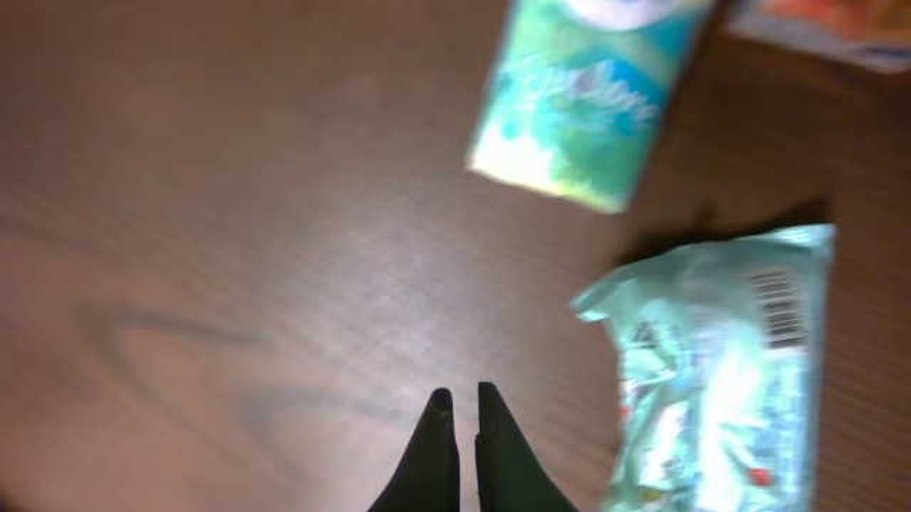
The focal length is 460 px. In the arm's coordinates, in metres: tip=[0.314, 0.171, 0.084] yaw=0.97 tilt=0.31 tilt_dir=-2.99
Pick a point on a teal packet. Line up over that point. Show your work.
Teal packet: at (592, 51)
Spot straight below the gripper: (503, 295)
Offset right in the picture: about 0.027 m
Offset up in the picture: about 0.085 m
Picture right, in the arm's axes = (cos(yaw), sin(yaw)) = (cos(0.97), sin(0.97)) = (0.565, 0.825)
Picture up, in the arm's axes = (-sin(yaw), cos(yaw)) = (-0.825, 0.565)
Move = offset right * picture right + offset up * picture up = 0.027 * (0.565, 0.825) + 0.085 * (-0.825, 0.565) = (-0.055, 0.070) m
New position = tip + move = (0.314, 0.171) + (-0.055, 0.070) = (0.259, 0.241) m
Length of the move = sqrt((-0.055)^2 + 0.070^2) = 0.089 m
Lined up before the move (within 0.02 m)? 0.089 >= 0.02, so no
